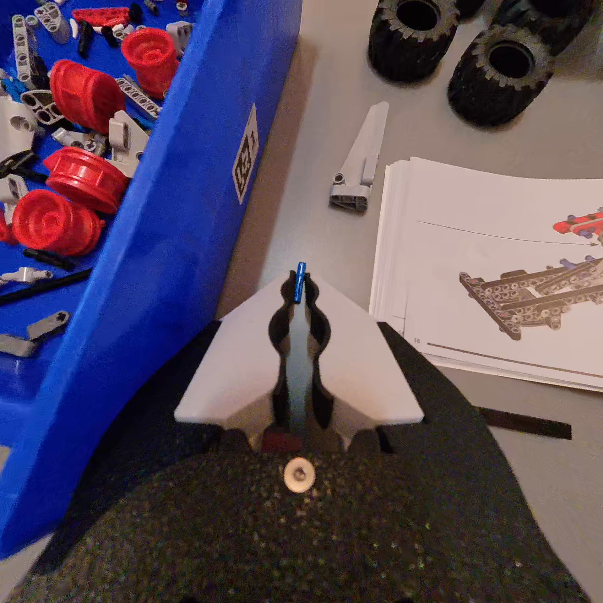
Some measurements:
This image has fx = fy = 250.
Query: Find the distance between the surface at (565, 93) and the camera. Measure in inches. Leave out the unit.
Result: 7.3
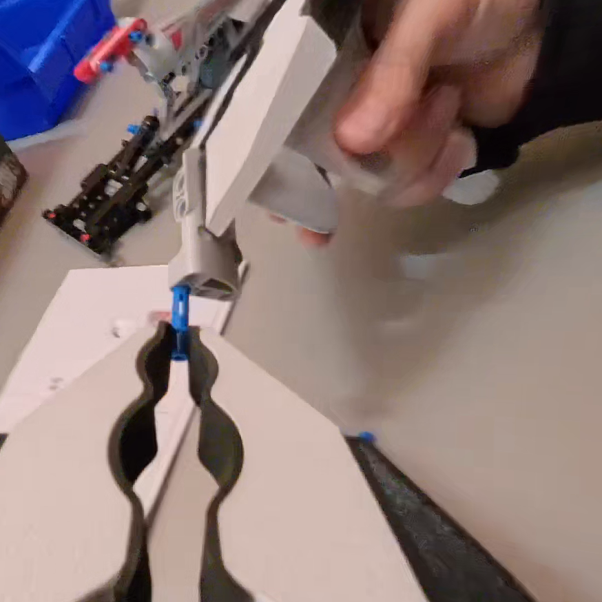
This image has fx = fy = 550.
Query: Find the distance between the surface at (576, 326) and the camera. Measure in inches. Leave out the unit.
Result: 9.5
